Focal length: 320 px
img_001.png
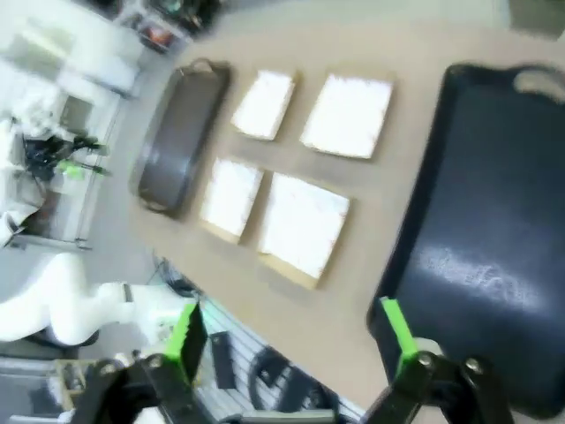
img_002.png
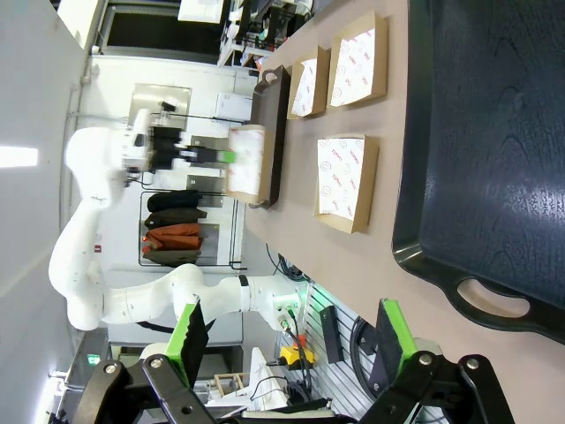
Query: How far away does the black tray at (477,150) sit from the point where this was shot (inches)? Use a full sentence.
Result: The camera depth at the black tray at (477,150) is 11.0 in.
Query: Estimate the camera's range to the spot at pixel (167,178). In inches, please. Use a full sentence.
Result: The z-distance from the camera to the spot at pixel (167,178) is 161.5 in.
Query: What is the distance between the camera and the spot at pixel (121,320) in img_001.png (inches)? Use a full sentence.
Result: Relative to the camera, the spot at pixel (121,320) in img_001.png sits at a depth of 30.4 in.
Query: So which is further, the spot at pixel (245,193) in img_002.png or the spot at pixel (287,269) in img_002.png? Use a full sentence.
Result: Of the two, the spot at pixel (245,193) in img_002.png and the spot at pixel (287,269) in img_002.png, the farther is the spot at pixel (287,269) in img_002.png.
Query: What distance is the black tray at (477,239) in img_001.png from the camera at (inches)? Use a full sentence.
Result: The photo places the black tray at (477,239) in img_001.png at a depth of 13.2 in.
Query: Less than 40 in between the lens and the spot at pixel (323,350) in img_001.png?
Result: Yes.
